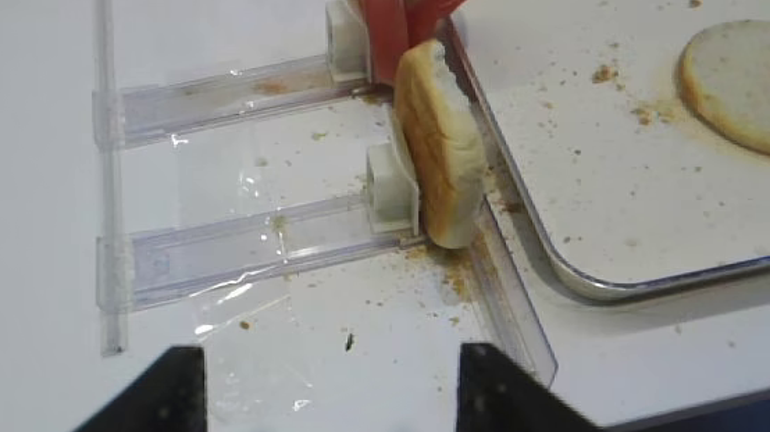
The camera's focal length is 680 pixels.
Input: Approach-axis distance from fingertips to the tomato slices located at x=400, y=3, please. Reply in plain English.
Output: 23.6 centimeters.
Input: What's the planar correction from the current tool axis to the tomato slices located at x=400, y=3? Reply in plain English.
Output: Go 3.6 centimeters right and 5.4 centimeters up.
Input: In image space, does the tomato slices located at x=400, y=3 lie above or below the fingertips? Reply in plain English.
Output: In the photo, the tomato slices located at x=400, y=3 is above the fingertips.
